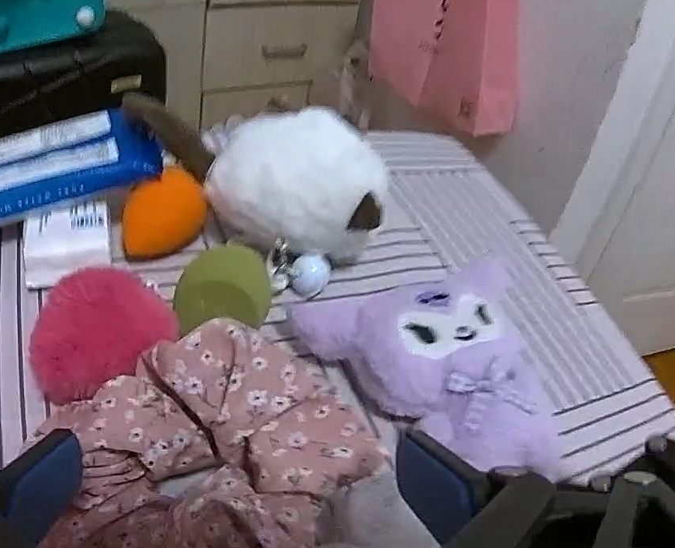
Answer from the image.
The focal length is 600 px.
please estimate depth for the striped table at (505,223)
I need it in inches. Use a full sentence.
Answer: Seen from the camera, the striped table at (505,223) lies at a depth of 14.5 inches.
Tell me whether the point at (487,335) is closer to the camera than the point at (270,461). Write 1 for yes and 0 for no.
Answer: 0
Compute the norm of the vector from the point at (270,461) to the striped table at (505,223). I need it in inches. Use a full sentence.
Answer: The straight-line distance between the point at (270,461) and the striped table at (505,223) is 9.9 inches.
between the point at (537,315) and the point at (128,18) which is further from camera
Use a full sentence.
Answer: When the point at (537,315) and the point at (128,18) are compared by camera distance, the farther is the point at (128,18).
Which one is more in the foreground, the point at (173,452) or the point at (587,109)? Use a full sentence.
Answer: For the point at (173,452) versus the point at (587,109), closer to the camera is the point at (173,452).
Where along the depth axis is the point at (119,207), counting from the camera, in inches? Use a full sentence.
Answer: In this image, the depth of the point at (119,207) is roughly 10.9 inches.
